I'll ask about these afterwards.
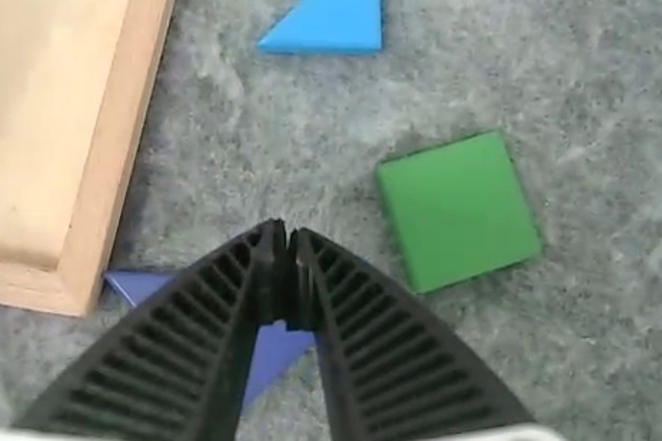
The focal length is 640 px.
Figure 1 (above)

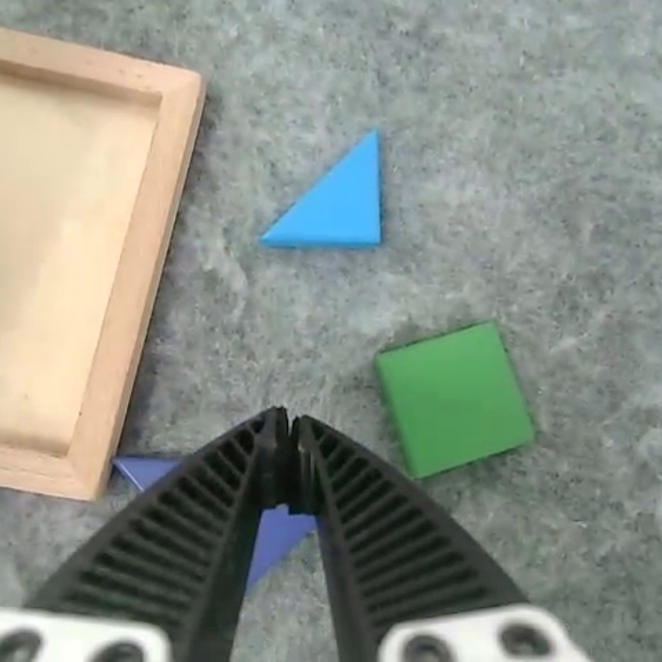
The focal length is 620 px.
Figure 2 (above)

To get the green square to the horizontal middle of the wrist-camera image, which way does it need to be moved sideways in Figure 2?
left
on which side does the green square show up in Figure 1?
right
